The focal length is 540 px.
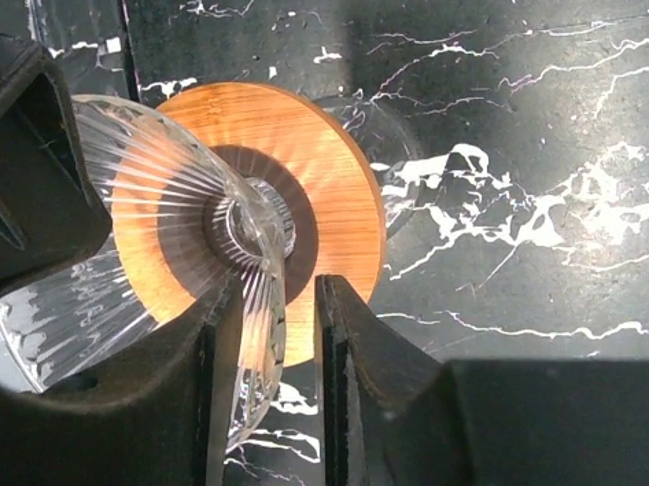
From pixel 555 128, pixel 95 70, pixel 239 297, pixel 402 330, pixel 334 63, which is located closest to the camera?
pixel 239 297

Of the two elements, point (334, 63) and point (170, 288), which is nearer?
point (170, 288)

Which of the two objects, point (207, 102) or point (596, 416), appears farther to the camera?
point (207, 102)

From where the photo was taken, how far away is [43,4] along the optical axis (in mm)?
354

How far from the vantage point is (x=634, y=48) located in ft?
0.83

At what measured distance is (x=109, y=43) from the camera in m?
0.35

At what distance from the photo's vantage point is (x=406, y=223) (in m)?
0.31

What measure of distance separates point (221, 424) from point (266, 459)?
1.018 ft

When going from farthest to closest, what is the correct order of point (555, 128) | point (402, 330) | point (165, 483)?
1. point (402, 330)
2. point (555, 128)
3. point (165, 483)

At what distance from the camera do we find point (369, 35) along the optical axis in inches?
11.43

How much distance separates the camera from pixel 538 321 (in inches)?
11.99

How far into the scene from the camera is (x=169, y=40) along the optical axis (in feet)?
1.08

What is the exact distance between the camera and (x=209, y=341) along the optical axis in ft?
0.32

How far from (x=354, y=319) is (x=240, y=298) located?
0.05 metres

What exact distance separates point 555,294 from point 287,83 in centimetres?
19.1

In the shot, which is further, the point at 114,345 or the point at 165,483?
the point at 114,345

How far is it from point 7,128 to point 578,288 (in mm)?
277

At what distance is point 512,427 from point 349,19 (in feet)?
0.95

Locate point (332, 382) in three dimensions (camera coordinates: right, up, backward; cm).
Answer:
(0.1, -2.4, -9.6)

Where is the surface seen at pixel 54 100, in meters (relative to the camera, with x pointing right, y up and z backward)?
(-0.055, 0.029, -0.107)

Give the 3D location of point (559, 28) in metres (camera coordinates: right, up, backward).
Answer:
(0.114, 0.105, -0.261)

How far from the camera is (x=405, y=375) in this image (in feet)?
0.26

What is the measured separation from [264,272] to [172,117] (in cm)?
5.9
